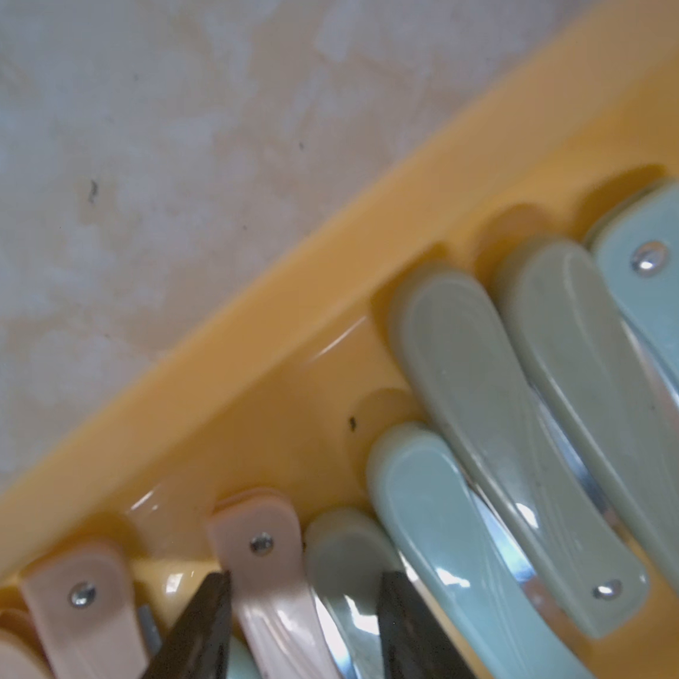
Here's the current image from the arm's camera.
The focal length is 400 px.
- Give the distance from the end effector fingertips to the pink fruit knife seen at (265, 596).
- 7 mm
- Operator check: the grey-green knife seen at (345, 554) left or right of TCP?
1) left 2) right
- 2
